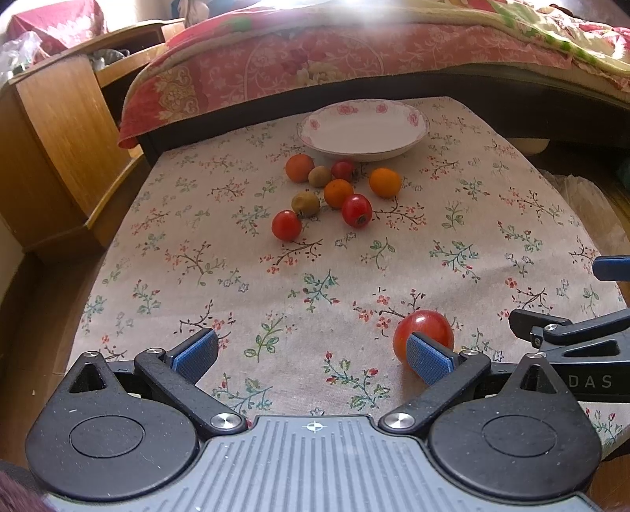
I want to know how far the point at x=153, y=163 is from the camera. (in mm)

514 mm

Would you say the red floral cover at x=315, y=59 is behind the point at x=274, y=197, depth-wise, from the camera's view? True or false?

true

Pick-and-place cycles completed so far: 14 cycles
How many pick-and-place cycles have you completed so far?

14 cycles

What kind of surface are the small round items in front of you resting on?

They are resting on a pale cloth printed with small red flowers and green leaves.

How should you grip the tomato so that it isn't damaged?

Gently, without squeezing hard

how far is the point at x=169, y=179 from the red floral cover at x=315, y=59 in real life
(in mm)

323 mm

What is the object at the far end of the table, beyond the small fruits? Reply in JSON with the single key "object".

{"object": "white oval plate"}

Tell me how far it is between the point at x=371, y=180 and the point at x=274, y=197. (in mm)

115 mm

